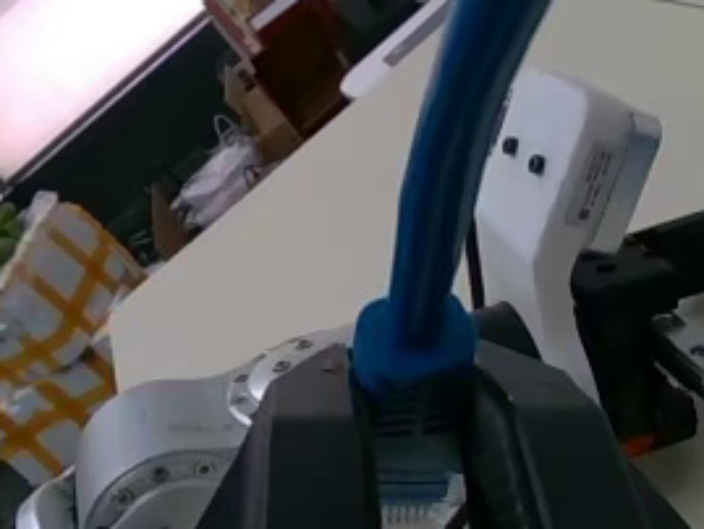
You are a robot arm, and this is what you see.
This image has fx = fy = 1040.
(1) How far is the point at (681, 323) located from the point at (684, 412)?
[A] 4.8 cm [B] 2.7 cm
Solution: B
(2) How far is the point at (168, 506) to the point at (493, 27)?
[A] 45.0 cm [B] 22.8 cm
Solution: B
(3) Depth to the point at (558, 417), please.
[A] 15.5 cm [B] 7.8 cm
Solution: B
